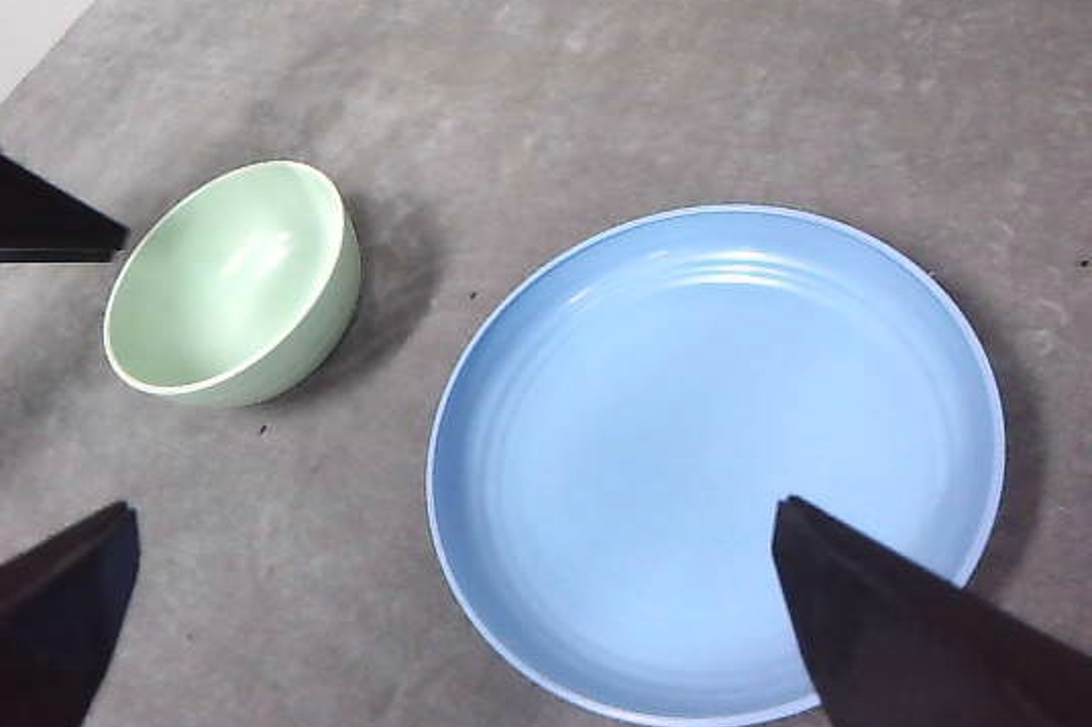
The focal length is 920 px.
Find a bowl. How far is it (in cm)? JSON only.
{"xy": [231, 282], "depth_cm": 51.1}
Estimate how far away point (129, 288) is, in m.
0.489
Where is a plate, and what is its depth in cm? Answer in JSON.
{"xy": [718, 459], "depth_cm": 34.1}
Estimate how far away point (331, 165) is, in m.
0.548
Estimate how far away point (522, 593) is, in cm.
33.7
